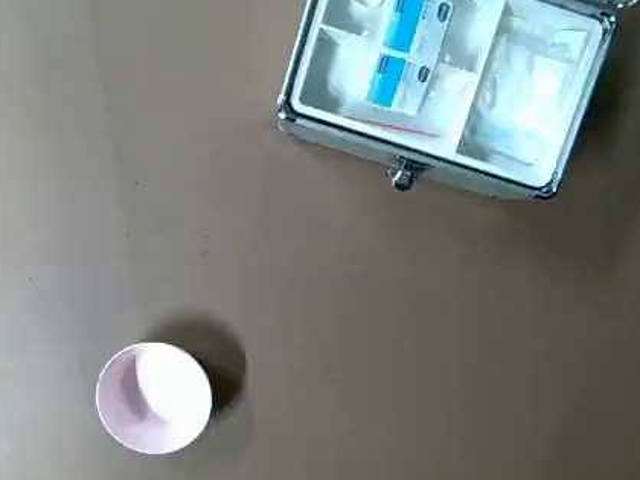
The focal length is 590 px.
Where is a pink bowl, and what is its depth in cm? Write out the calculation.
Pixel: (151, 389)
Edges: (153, 343), (153, 453)
Size in the image = 453 − 343 = 110 px
True size ≈ 11.6 cm
Distance = focal length × true size ÷ size in the image = 590 × 11.6 ÷ 110 = 62.2 cm
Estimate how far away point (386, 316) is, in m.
0.640
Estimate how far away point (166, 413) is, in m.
0.656
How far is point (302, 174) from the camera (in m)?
0.617
